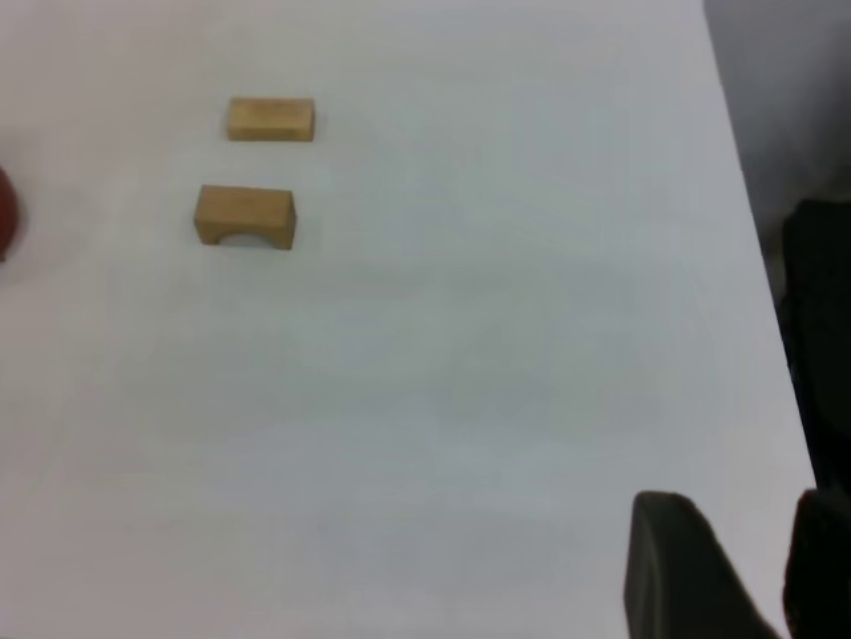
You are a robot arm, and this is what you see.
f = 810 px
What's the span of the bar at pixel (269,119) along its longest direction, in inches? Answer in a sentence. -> At full length, the bar at pixel (269,119) measures close to 2.5 in.
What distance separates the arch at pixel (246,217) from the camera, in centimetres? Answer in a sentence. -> In this image, the depth of the arch at pixel (246,217) is roughly 53.8 cm.
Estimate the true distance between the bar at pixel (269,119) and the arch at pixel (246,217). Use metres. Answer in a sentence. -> Taking depth into account, the bar at pixel (269,119) and the arch at pixel (246,217) are 0.110 m apart.
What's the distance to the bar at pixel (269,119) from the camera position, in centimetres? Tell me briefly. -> The bar at pixel (269,119) sits 60.9 cm from the camera.
